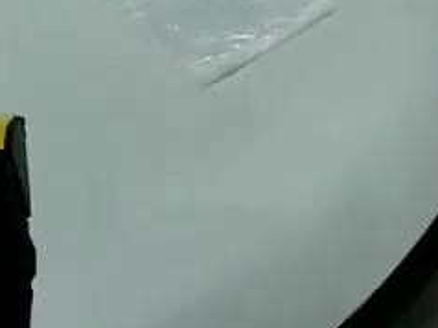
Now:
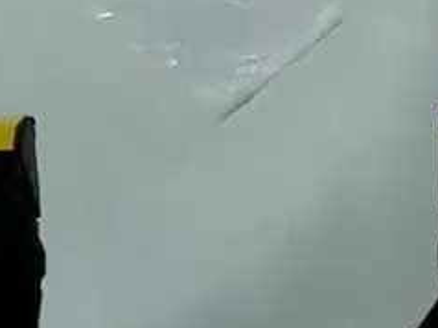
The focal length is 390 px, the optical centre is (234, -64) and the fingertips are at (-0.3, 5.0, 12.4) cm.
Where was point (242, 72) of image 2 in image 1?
[228, 49]
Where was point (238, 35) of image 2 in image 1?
[234, 19]
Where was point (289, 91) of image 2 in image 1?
[278, 68]
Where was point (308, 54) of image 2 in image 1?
[298, 37]
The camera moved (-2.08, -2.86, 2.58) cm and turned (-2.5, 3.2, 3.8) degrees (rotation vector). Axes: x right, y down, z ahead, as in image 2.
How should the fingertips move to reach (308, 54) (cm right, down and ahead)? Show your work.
In image 1: (298, 37)
Lens distortion: small
Corrected for the turn = (298, 37) rotated by (2.5, -3.2, -3.8) degrees = (281, 15)
Shift in y = 15 - 54 = -39 px
Pixels from centre = 15 - (-64) = 79 px
Depth = (focal length * move down - pixels from centre * move ahead) / shift = (390 * (-2.86) - 79 * 2.58) / (-39) = (-1115.4 - 203.82) / (-39) = -1319.22 / (-39) = 33.8 cm
Right of the camera: about 6.7 cm
Down from the camera: about 10.7 cm
Offset = (right, down, depth) - fingertips = (6.7, 10.7, 33.8) - (-0.3, 5.0, 12.4) = (7.0, 5.7, 21.4) cm
If I closed now, would that point be between the fingertips? no
